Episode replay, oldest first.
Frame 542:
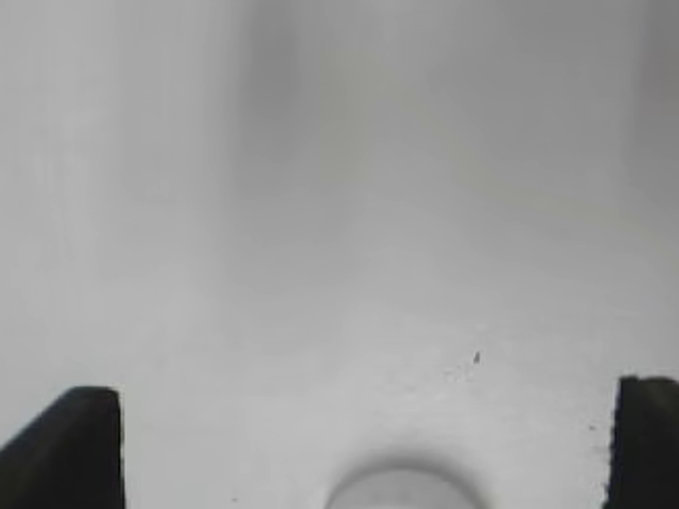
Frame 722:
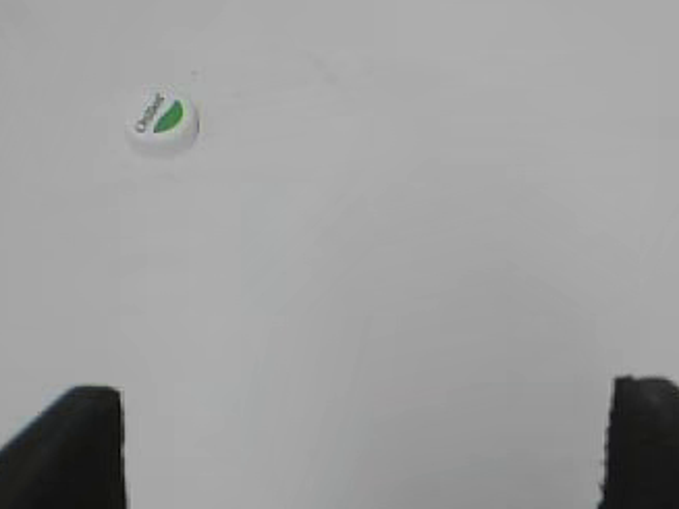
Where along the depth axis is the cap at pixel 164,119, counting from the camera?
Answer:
18.2 inches
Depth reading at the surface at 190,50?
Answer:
19.5 inches
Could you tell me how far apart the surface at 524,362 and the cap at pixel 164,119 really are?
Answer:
7.6 inches
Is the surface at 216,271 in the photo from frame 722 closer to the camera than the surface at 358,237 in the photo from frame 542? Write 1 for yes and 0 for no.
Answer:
0
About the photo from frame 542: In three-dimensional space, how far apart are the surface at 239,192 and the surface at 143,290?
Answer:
1.0 inches
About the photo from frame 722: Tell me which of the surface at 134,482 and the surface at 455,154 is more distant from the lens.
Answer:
the surface at 455,154
